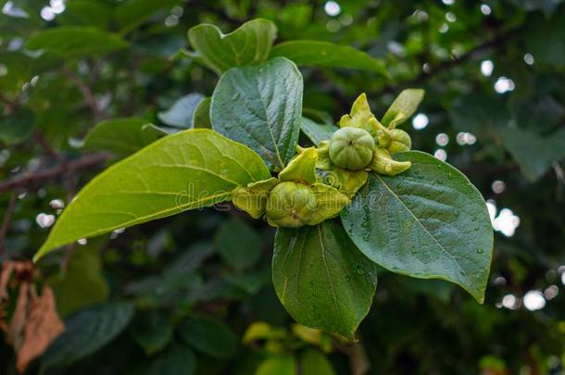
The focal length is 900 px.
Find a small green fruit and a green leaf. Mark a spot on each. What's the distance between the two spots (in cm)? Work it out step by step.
Small green fruit: pixel (291, 205), depth ≈ 42.3 cm
Green leaf: pixel (158, 184), depth ≈ 40.6 cm
Gap across the image ≈ 6.1 cm
Depth gap = 42.3 - 40.6 = 1.7 cm
Straight-line distance = sqrt(gap across the image^2 + depth gap^2) = sqrt(6.1^2 + 1.7^2) = 6.3 cm
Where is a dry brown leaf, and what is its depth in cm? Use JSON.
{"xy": [39, 329], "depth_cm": 68.6}
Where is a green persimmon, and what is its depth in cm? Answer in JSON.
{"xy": [351, 148], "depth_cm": 43.4}
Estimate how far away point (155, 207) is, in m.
0.412
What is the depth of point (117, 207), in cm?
40.2
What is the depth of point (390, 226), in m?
0.443
